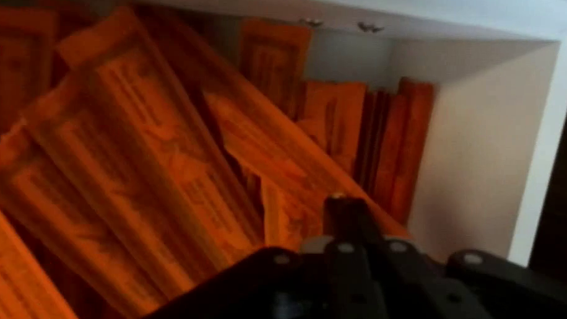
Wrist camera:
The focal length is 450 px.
depth from camera for the spot at (134, 308)
Roughly is fine.
Answer:
17cm
Please tell me the depth of the spot at (373, 165) as seen from the camera. Roughly is fine.
Answer:
20cm
36cm — is the spot at (556, 112) closer than that to the camera?
Answer:
yep
Report the depth value at the spot at (82, 163). Roughly is fine.
Answer:
16cm
From where the camera sits, does the spot at (476, 91) lie nearer than the spot at (471, 2)?
Answer:
nope
I'm wondering how far the spot at (556, 112) is from the spot at (82, 163). Roughly is fine.
Answer:
16cm
